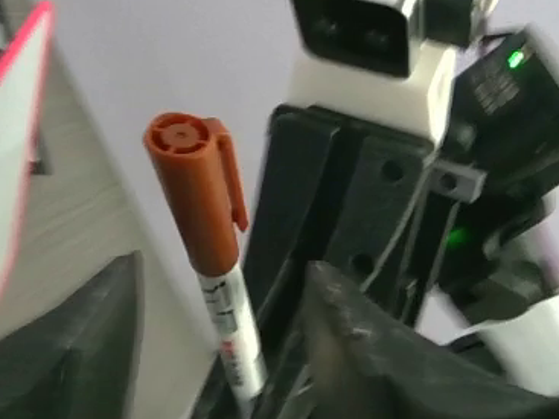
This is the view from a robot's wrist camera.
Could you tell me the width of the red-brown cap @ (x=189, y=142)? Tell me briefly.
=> roughly 1.4 cm
